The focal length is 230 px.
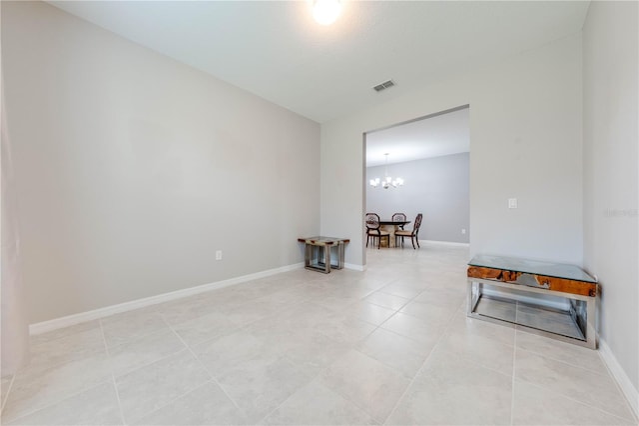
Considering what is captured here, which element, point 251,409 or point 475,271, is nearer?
point 251,409

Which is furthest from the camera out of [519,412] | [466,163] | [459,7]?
[466,163]

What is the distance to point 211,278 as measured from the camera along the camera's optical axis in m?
2.90

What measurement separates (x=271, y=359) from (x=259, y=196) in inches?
91.8

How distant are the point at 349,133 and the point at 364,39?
5.72 ft

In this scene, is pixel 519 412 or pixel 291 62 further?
pixel 291 62

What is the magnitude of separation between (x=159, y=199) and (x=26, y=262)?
1.03m

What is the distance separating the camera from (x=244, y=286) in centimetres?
303

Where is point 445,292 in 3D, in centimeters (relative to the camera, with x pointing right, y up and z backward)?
(151, -95, -280)

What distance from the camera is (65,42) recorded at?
1990mm

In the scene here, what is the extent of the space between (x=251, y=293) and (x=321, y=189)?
2.31 metres

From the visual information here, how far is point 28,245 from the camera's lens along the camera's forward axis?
1.84 metres

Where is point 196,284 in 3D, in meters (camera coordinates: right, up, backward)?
(-1.46, -0.84, -2.77)

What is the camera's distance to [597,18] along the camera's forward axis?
1754 millimetres

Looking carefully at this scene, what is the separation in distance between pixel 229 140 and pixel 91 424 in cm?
278

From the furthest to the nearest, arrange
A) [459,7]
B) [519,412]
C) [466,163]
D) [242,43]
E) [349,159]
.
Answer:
[466,163], [349,159], [242,43], [459,7], [519,412]

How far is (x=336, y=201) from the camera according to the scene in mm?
4180

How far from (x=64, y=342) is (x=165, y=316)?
628mm

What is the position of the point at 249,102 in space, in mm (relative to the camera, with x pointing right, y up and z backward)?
(-992, 1555, -3299)

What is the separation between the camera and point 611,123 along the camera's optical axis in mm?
1492

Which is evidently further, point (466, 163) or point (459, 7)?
point (466, 163)

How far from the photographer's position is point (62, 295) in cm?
197

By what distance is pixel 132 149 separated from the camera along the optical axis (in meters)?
2.31
